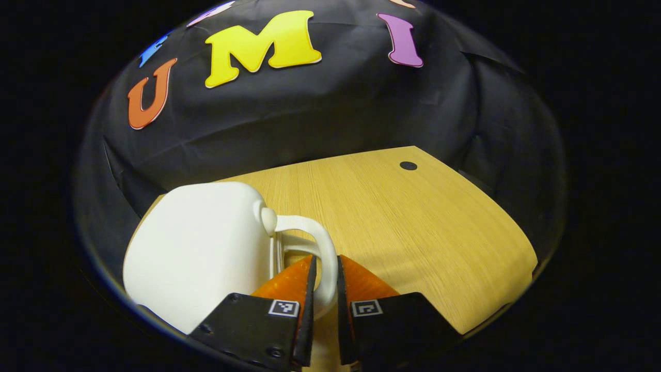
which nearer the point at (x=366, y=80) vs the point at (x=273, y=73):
the point at (x=273, y=73)
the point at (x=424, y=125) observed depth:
504mm
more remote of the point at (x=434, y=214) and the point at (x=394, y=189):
the point at (x=394, y=189)
